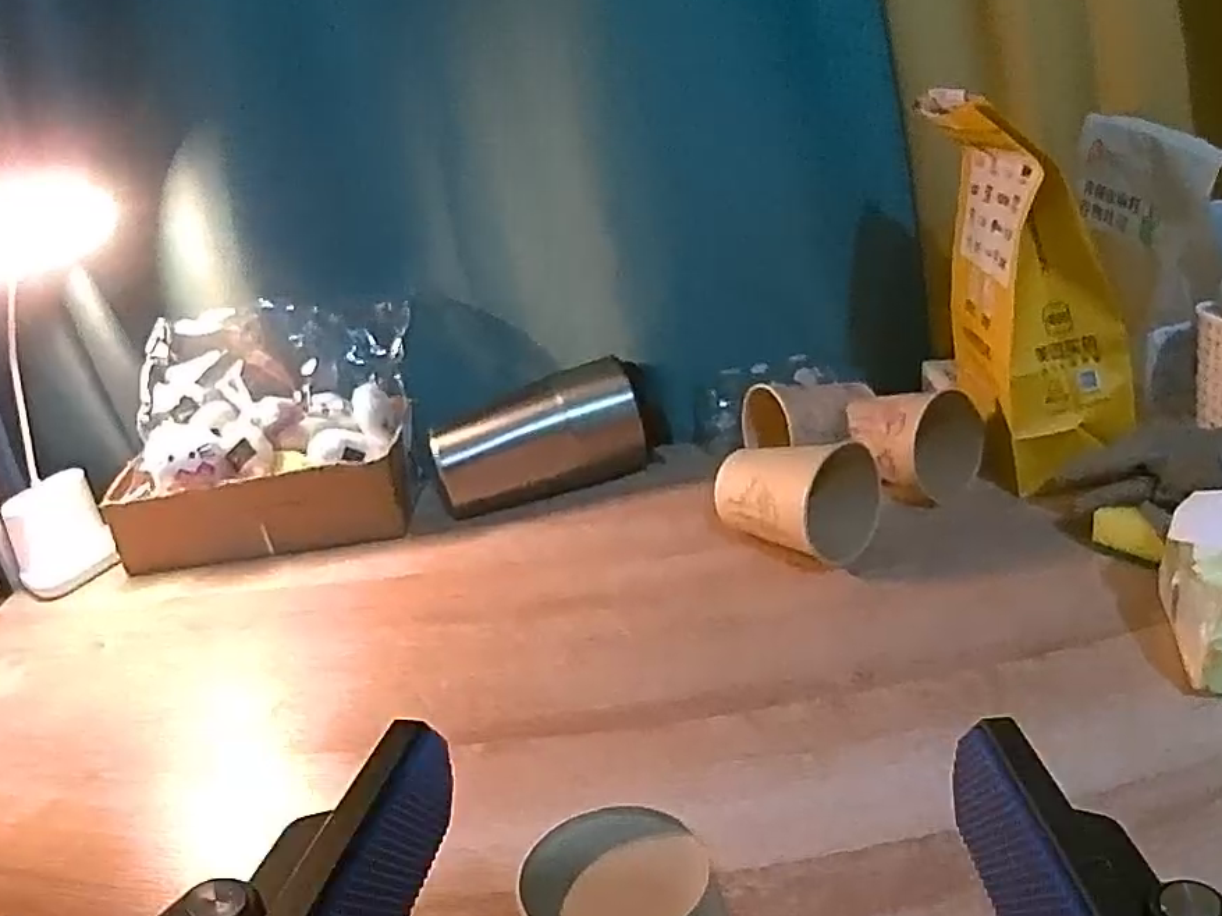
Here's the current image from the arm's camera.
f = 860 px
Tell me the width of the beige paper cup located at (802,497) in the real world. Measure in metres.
approx. 0.062m
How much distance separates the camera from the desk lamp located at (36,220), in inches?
approx. 19.6in
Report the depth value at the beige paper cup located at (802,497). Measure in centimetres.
approx. 47.0cm
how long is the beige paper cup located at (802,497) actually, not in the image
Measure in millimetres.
approx. 98mm
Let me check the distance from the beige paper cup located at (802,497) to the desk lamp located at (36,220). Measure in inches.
approx. 24.4in
